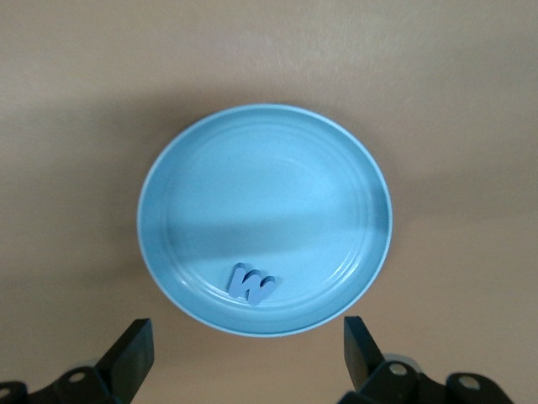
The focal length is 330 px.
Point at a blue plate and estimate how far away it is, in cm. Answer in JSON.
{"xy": [269, 186], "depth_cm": 26.1}
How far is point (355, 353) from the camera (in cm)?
12.9
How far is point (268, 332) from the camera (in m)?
0.29
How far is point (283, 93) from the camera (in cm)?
24.3
